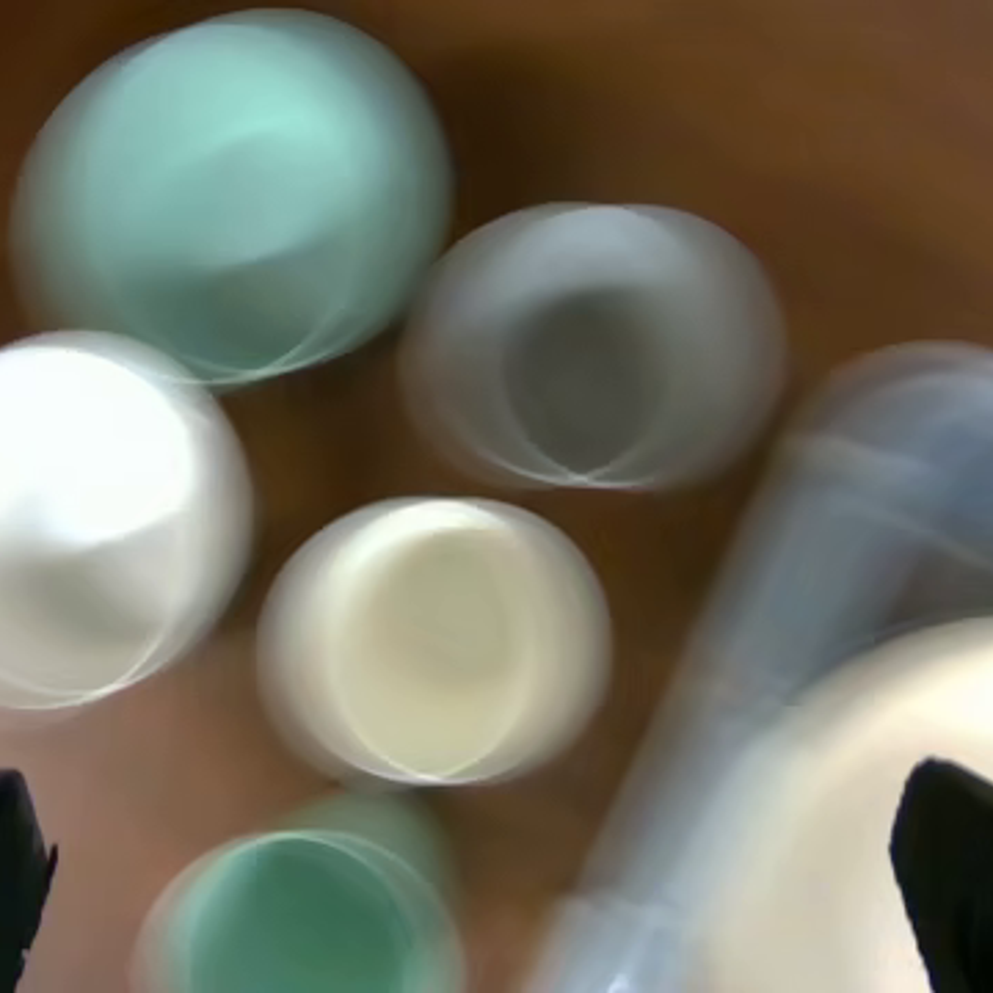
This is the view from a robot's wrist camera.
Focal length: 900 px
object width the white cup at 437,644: 12.7 centimetres
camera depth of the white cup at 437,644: 32.6 centimetres
